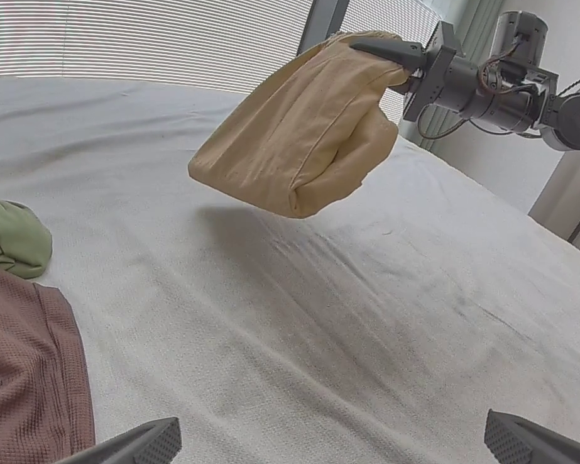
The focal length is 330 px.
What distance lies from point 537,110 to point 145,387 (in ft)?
1.503

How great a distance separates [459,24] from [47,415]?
2.181m

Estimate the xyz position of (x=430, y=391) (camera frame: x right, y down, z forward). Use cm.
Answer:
(13.5, 15.5, 27.6)

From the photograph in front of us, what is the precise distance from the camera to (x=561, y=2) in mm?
1312

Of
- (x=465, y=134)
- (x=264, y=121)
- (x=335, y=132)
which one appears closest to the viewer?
(x=335, y=132)

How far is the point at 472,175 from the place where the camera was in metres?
1.950

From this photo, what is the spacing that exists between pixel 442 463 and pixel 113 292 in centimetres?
32.7

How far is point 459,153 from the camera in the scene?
200.4cm

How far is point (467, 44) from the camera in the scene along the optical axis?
1.636 metres

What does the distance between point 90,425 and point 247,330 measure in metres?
0.153

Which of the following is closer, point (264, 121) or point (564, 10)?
point (264, 121)

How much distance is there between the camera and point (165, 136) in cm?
61.9

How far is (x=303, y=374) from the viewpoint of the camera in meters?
0.264

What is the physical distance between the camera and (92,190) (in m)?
0.402

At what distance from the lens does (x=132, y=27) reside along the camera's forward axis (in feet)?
3.364

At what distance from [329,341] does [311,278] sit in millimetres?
92

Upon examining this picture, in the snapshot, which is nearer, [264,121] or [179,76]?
[264,121]

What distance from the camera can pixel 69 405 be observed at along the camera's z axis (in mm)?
179

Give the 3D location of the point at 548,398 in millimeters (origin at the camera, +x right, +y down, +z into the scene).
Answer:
(309, 199, 289)

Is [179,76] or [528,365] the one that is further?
[179,76]

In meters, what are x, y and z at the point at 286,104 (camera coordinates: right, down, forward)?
(-0.005, -0.125, 0.311)

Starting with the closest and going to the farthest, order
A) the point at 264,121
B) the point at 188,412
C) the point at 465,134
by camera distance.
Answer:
1. the point at 188,412
2. the point at 264,121
3. the point at 465,134

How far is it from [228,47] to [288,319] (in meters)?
1.313
